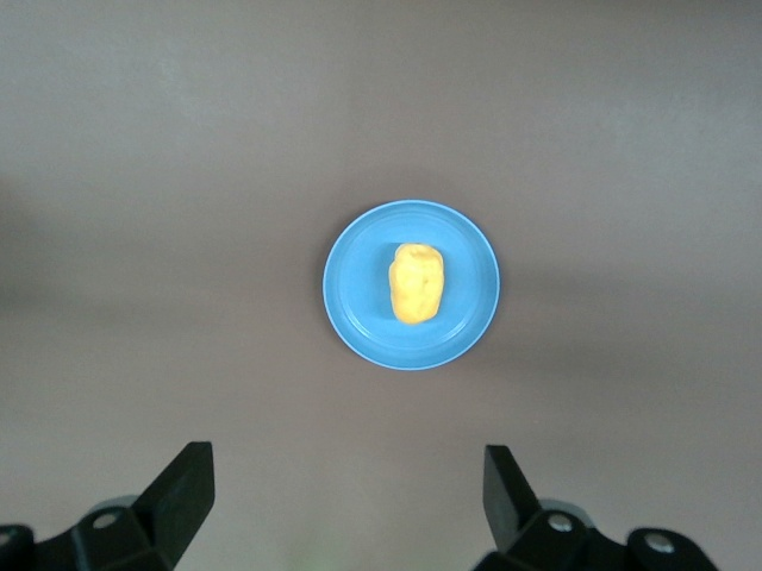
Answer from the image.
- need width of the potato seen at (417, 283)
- Around 5.7 centimetres.
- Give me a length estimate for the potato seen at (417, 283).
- Around 8.5 centimetres.
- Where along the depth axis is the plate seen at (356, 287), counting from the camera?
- Around 53.1 centimetres.
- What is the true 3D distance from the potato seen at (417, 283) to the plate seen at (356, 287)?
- Around 8.3 centimetres.
